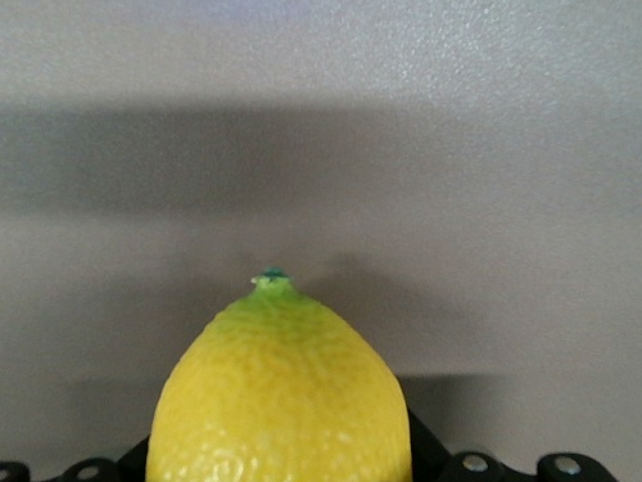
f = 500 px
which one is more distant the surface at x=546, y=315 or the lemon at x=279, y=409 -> The surface at x=546, y=315.
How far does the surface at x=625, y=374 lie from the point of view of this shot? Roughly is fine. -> Approximately 0.15 m.
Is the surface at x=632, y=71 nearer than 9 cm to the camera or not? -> No.
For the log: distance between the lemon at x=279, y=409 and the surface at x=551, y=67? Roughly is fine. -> Approximately 0.11 m.
